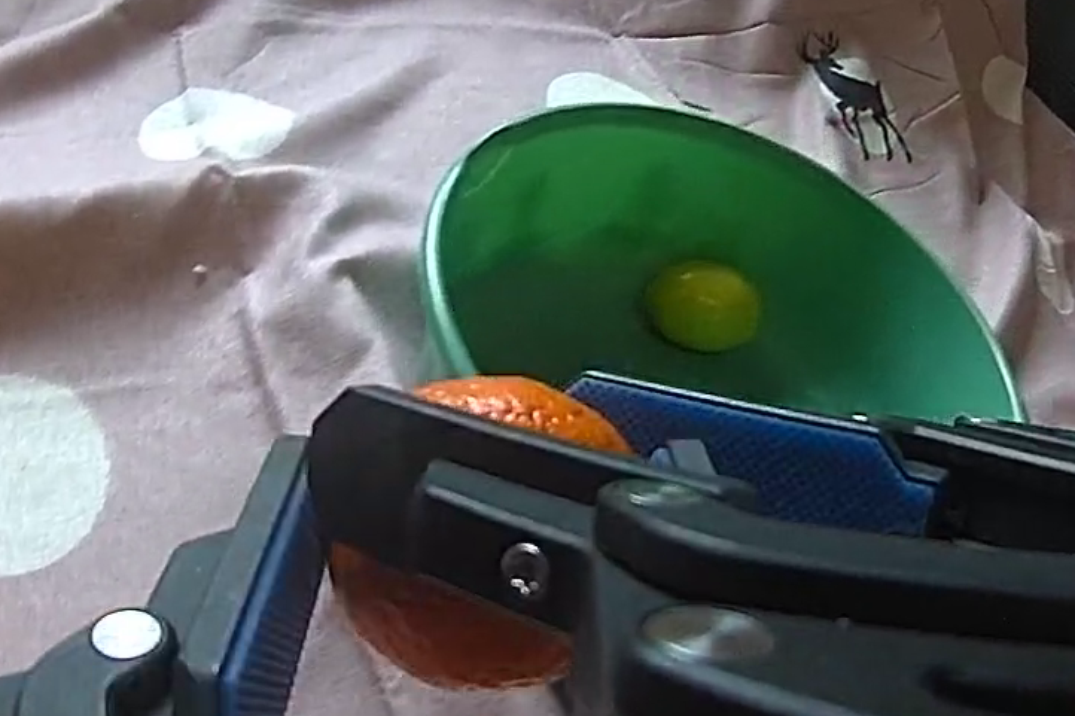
in the photo, does the orange fruit near (451, 640) have to go down or up to get to the yellow-green fruit near (700, 304)? -> Up.
Is the gripper opening of 2 cm too narrow to fit around the yellow-green fruit near (700, 304)? -> Yes.
Moving the orange fruit near (451, 640) toward the yellow-green fruit near (700, 304): is that a move to the left or to the right in this view? -> Right.
How far should the green bowl near (559, 218) move left/right, up/down and forward/back, in the camera's frame, to reach where the orange fruit near (451, 640) is? -> 2.8 cm to the left / 5.3 cm down / 24.5 cm back.
Look at the yellow-green fruit near (700, 304). Is the orange fruit near (451, 640) farther from the camera than that, or closer? -> Closer.
